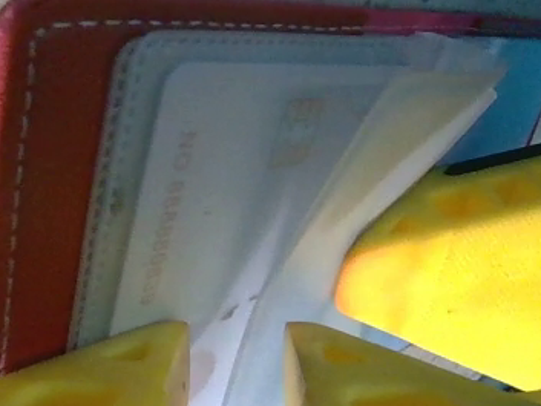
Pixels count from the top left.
- lateral move to align with the red card holder @ (59,39): left: 0.02 m
- the red card holder @ (59,39) camera range: 0.06 m
